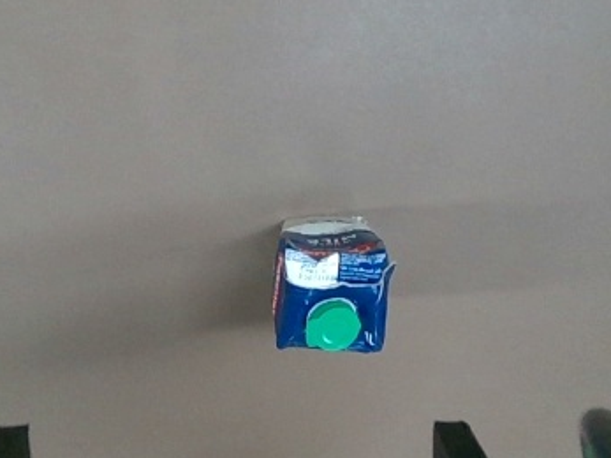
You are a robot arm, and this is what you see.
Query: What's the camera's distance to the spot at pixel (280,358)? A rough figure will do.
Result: 64 cm
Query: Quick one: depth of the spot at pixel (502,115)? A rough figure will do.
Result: 59 cm
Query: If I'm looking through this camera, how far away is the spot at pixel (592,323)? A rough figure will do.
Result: 62 cm
